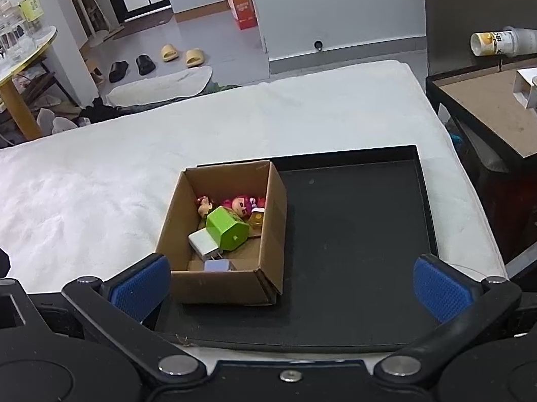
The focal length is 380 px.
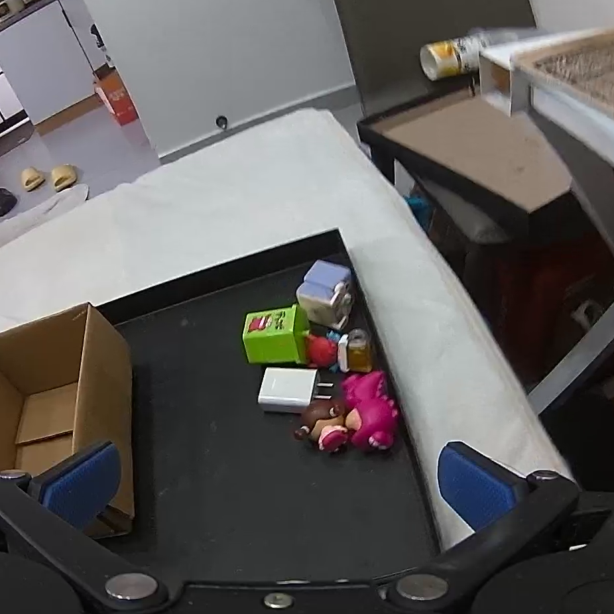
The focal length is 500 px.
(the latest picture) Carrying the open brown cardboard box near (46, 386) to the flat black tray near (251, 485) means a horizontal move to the right in the frame.
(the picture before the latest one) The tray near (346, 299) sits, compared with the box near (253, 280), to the right in the photo.
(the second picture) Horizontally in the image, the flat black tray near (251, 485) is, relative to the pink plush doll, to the left.
